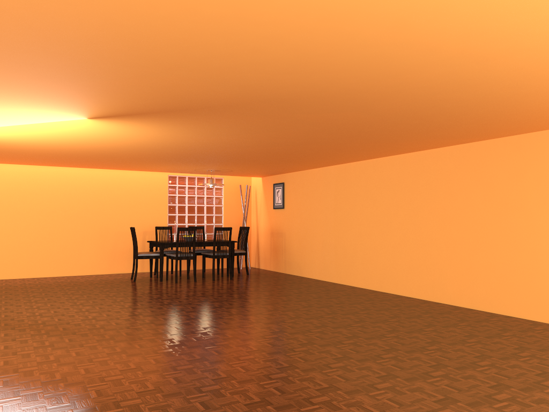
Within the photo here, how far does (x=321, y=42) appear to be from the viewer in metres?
2.17

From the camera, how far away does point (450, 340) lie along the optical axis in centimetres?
359

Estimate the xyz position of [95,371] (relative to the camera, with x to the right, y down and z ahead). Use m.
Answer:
(-1.07, 0.98, 2.83)

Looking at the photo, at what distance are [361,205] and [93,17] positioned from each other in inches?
195

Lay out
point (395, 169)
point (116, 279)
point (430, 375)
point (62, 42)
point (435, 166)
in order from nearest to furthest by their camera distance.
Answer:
point (62, 42)
point (430, 375)
point (435, 166)
point (395, 169)
point (116, 279)

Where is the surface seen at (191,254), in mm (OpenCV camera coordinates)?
(-1232, 709, 7026)

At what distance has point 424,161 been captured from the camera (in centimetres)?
548

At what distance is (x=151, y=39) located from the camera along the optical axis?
2.15 metres

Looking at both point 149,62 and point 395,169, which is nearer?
point 149,62

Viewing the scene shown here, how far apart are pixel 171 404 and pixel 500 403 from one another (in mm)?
1618

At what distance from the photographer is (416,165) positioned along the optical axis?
559 cm

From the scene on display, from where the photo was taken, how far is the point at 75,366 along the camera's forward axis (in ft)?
9.63

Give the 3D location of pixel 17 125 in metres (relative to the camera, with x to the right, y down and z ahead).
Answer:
(-2.21, -0.69, 4.09)

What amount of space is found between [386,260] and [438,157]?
1465 mm

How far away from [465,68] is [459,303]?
3.18 metres

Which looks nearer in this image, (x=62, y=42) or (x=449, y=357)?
(x=62, y=42)

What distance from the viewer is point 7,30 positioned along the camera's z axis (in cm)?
205

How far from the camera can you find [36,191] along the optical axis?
746 cm

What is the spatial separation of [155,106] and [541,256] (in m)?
3.55

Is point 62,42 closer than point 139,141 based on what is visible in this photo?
Yes

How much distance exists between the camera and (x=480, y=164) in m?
4.83

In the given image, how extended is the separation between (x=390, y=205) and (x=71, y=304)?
3.87 m

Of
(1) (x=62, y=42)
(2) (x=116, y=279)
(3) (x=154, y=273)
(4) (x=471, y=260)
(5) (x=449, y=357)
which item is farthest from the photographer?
(3) (x=154, y=273)
